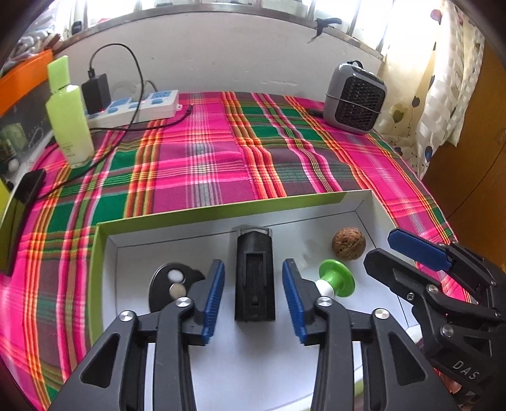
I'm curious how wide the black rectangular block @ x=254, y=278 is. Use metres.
0.024 meters
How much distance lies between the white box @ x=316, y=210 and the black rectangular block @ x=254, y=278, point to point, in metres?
0.086 meters
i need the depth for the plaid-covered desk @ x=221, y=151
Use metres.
0.212 meters
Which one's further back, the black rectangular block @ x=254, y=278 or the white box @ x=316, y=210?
the white box
